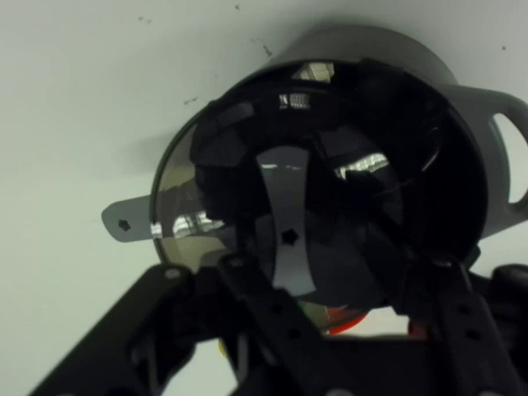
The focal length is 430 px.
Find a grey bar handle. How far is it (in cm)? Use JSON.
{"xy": [476, 103], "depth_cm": 14.2}
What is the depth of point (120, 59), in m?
0.266
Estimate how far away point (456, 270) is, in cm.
12.1
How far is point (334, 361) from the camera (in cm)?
7.8
